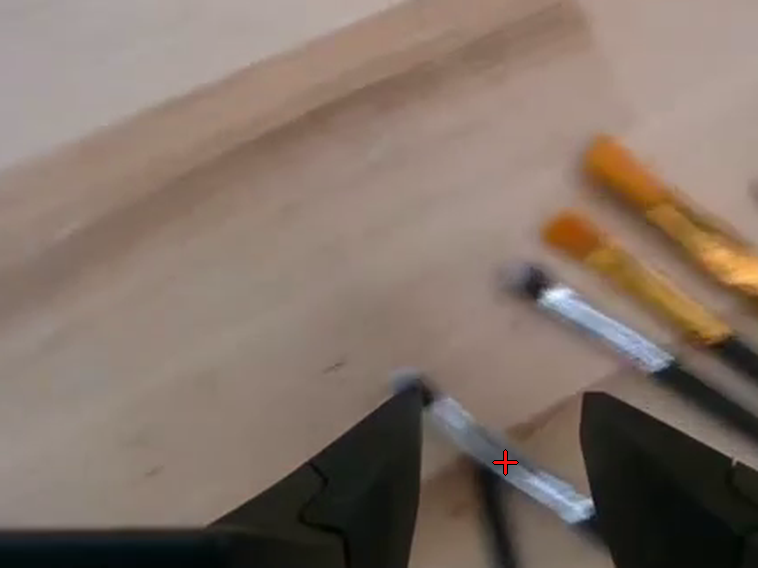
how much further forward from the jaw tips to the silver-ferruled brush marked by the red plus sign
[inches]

0.6

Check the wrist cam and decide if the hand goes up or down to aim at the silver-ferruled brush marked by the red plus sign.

down

